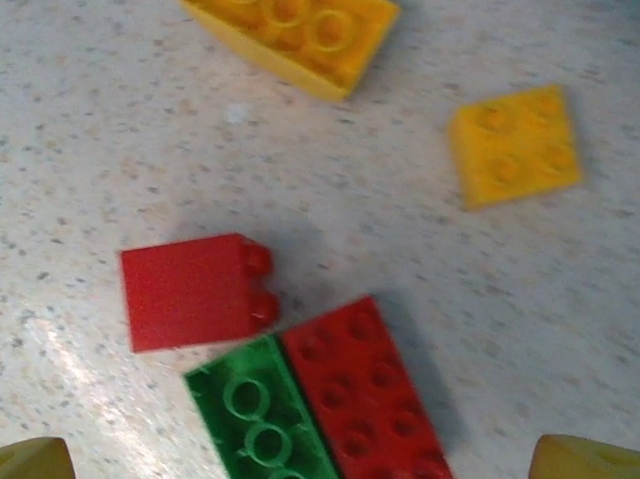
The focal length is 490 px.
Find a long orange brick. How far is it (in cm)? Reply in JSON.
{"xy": [291, 25], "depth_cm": 15.3}
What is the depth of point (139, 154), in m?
0.181
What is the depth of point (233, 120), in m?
0.177
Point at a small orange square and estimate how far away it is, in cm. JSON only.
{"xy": [516, 144], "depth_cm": 14.8}
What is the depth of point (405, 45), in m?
0.171
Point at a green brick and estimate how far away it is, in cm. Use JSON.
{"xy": [266, 457], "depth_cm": 15.4}
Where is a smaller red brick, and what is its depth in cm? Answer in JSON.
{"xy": [197, 290], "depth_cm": 14.6}
